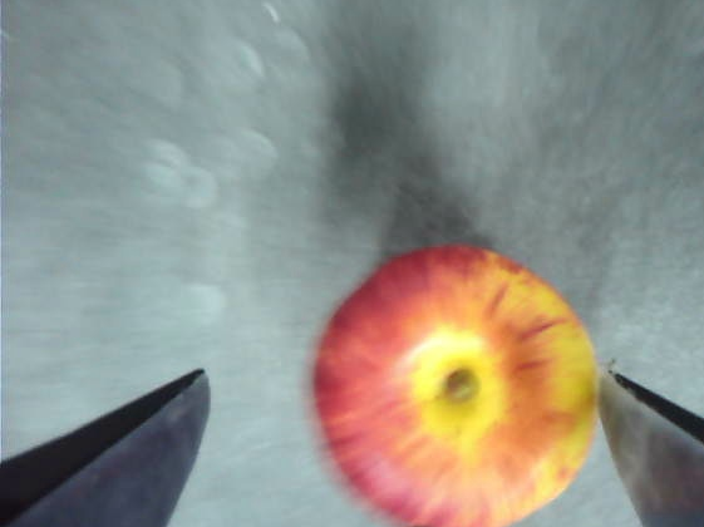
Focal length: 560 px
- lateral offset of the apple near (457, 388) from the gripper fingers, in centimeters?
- right: 1.1 centimeters
